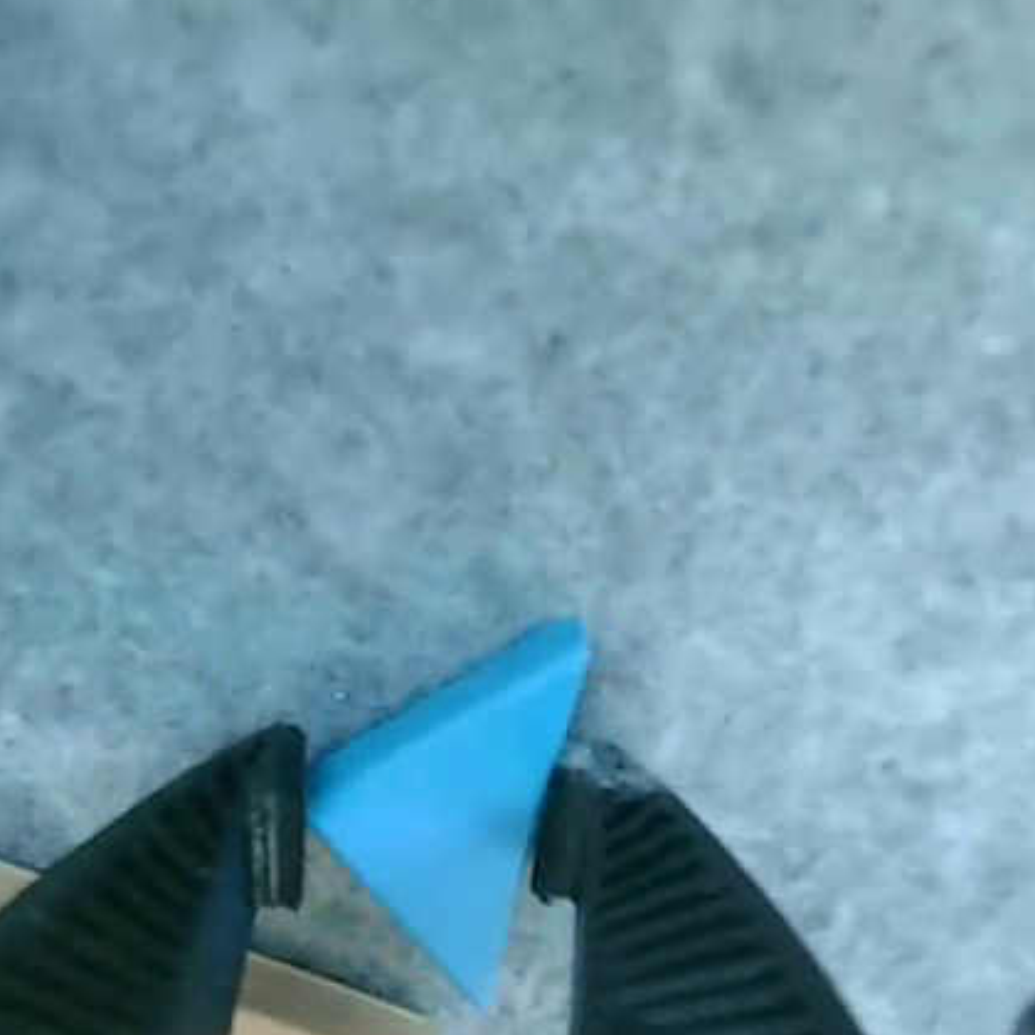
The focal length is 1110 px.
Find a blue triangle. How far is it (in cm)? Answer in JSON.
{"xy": [449, 789], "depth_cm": 10.9}
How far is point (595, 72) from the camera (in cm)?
9.2
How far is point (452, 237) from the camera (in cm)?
9.8
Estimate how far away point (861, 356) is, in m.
0.101
